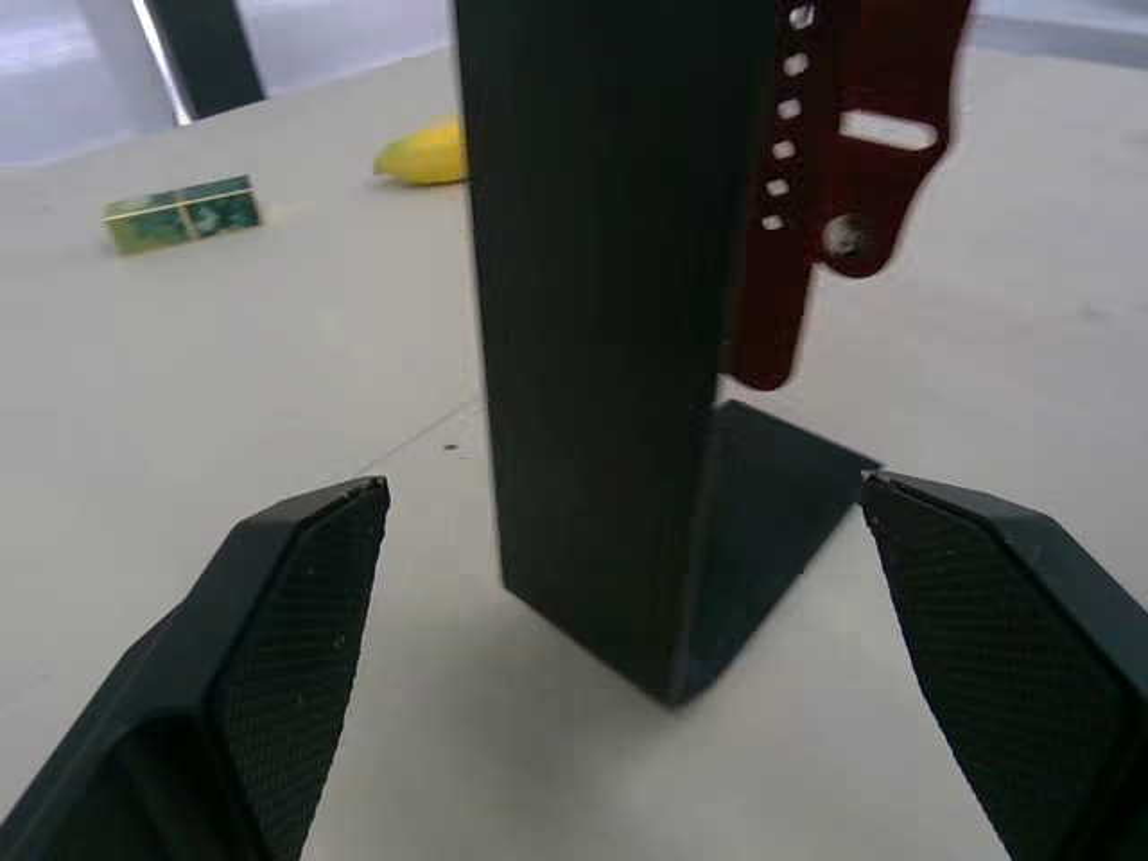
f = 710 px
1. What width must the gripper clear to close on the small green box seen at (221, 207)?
roughly 2.7 centimeters
